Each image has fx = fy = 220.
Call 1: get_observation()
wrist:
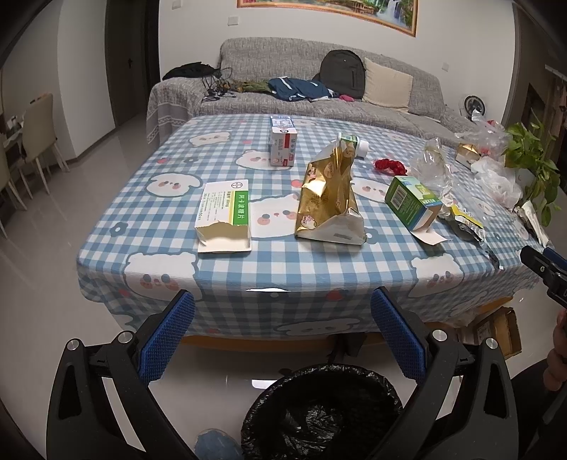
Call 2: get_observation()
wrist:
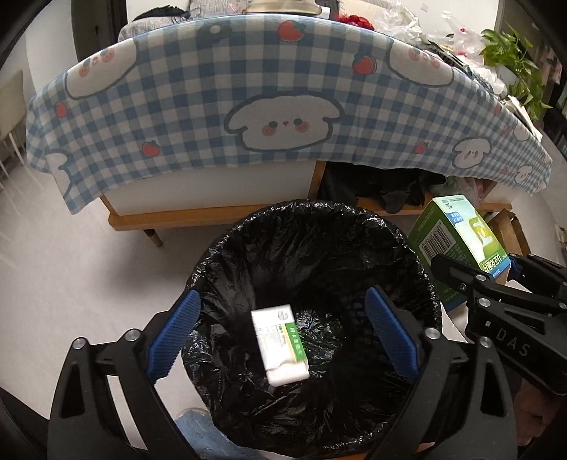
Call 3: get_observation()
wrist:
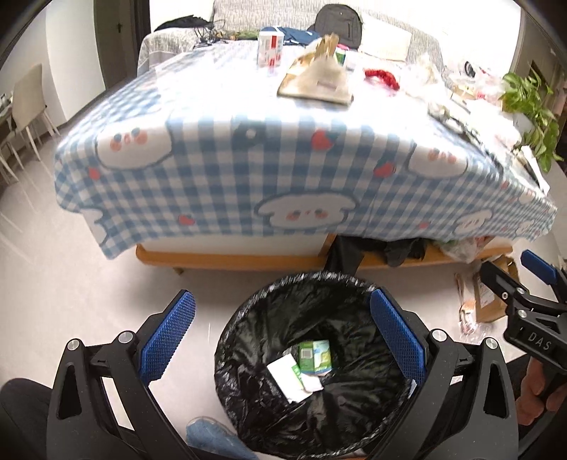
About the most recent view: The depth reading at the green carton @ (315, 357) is 0.415 m.
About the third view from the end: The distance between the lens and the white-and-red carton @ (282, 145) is 0.347 m.
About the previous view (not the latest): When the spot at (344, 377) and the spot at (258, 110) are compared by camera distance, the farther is the spot at (344, 377).
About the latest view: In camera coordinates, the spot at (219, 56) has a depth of 0.371 m.
